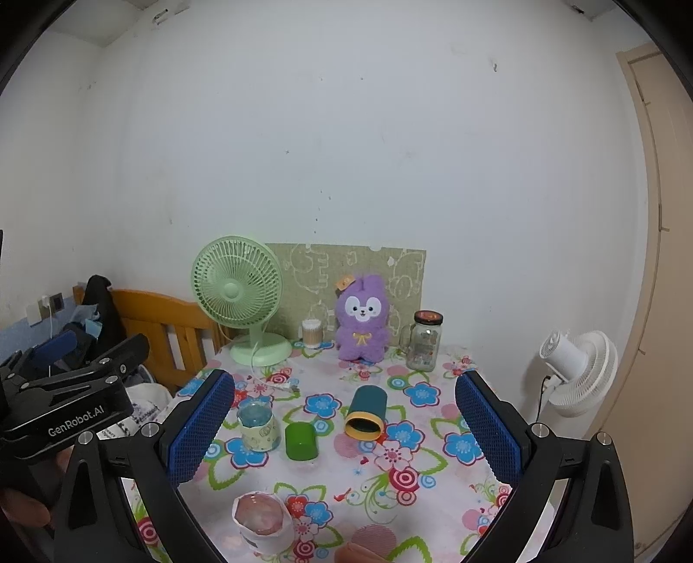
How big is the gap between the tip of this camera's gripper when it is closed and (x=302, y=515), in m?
0.296

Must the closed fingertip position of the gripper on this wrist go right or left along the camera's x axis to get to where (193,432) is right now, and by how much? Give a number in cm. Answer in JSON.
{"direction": "left", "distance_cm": 5.0}

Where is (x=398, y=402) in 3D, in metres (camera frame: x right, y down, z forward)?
(0.112, 0.221, 0.514)

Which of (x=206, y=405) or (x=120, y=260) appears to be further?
(x=120, y=260)

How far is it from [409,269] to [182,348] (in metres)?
0.796

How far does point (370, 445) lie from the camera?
40.2 centimetres

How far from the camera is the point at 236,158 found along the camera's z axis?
649 millimetres

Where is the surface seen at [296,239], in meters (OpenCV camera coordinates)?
(-0.130, -0.155, 0.713)

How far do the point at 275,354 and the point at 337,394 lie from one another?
0.217 m

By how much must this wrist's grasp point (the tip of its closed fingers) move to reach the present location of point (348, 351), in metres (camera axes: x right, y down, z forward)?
(0.009, 0.105, 0.543)

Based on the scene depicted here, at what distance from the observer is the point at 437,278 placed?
71.3 centimetres

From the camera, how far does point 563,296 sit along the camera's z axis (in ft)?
2.240

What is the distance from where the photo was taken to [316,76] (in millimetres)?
565

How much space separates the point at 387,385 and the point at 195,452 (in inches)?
21.74

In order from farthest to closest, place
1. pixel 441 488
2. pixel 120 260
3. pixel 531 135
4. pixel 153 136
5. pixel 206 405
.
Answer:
pixel 120 260, pixel 153 136, pixel 531 135, pixel 441 488, pixel 206 405

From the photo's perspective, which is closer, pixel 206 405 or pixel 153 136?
pixel 206 405

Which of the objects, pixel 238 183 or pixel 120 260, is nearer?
pixel 238 183

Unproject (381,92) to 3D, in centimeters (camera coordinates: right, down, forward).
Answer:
(10.2, -55.9, 57.2)

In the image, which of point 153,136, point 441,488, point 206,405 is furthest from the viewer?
point 153,136

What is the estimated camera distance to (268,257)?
0.540m

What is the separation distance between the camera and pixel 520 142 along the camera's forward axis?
0.569m

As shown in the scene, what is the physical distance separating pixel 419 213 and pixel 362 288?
0.252 m

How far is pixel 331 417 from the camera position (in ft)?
1.545

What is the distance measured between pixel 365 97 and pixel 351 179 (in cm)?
25.2

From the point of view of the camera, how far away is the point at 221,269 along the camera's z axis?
527 millimetres

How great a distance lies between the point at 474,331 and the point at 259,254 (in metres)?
0.643

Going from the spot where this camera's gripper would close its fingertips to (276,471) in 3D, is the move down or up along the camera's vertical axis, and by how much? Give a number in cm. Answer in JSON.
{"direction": "down", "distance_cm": 23.4}
